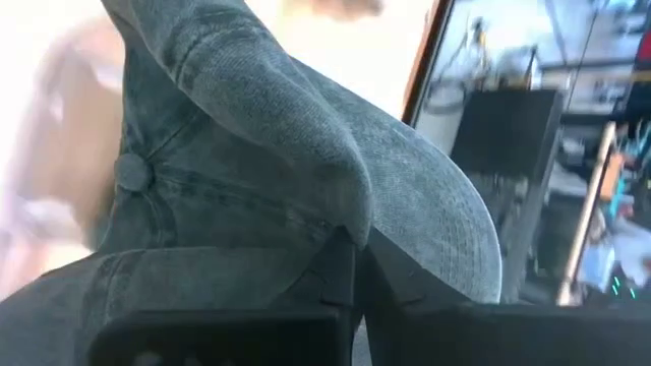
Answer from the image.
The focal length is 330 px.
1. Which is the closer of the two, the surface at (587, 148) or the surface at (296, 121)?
surface at (296, 121)
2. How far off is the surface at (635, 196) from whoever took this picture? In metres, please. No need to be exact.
2.2
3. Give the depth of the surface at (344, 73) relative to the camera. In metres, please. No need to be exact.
0.4
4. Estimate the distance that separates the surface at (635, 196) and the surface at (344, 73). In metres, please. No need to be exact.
2.7
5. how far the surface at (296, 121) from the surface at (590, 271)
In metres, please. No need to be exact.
2.8
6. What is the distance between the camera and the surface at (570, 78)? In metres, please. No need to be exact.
2.9
